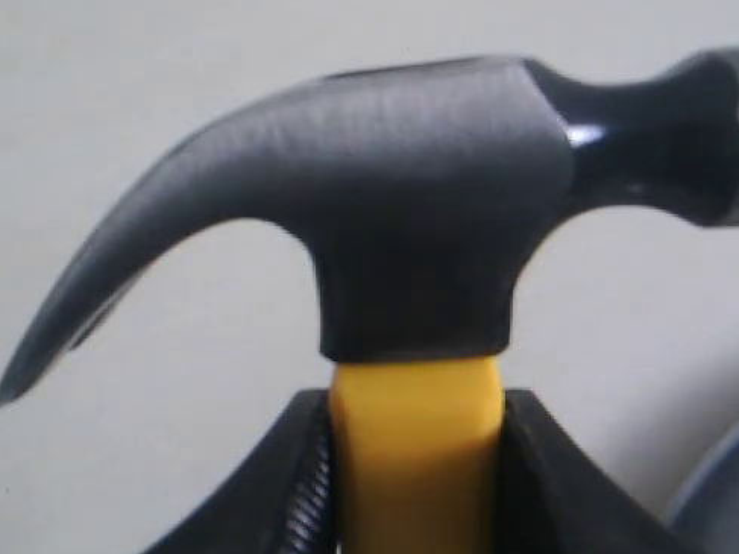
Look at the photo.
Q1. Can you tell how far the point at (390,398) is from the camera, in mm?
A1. 95 mm

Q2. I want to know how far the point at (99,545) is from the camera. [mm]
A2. 235 mm

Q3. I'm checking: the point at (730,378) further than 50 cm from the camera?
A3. no

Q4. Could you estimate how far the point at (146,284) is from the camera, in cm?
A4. 24.0 cm

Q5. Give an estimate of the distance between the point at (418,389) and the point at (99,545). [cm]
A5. 17.8 cm

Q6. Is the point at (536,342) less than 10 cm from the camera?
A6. no

